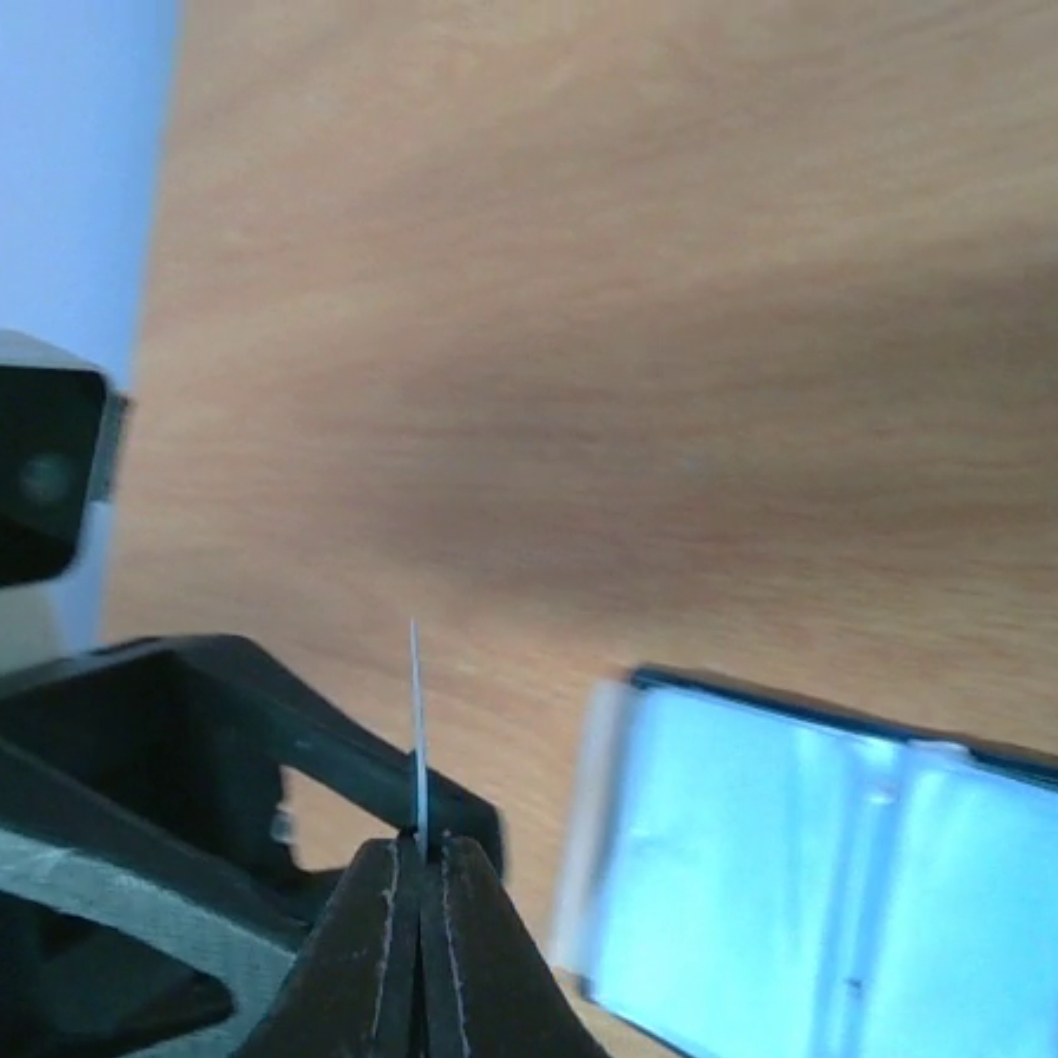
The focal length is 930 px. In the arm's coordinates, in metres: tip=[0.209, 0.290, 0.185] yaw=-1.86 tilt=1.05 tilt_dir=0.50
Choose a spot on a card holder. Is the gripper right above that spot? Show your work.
Card holder: pixel (900, 931)
Going straight down, the gripper lands at: (1020, 817)
Offset right in the image ≈ -0.028 m
Offset up in the image ≈ -0.026 m
Image right, in the arm's axes = (cos(yaw), sin(yaw)) = (cos(-1.86), sin(-1.86)) = (-0.285, -0.958)
Image up, in the arm's axes = (-sin(yaw), cos(yaw)) = (0.958, -0.285)
Move = offset right × image right + offset up × image up = -0.028 × (-0.285, -0.958) + (-0.026) × (0.958, -0.285) = (-0.017, 0.034) m
Target = tip + move = (0.209, 0.290) + (-0.017, 0.034) = (0.192, 0.324) m
Length of the move = √((-0.017)² + 0.034²) = 0.038 m
Lined up (within 0.02 m)? 0.038 ≥ 0.02, so no
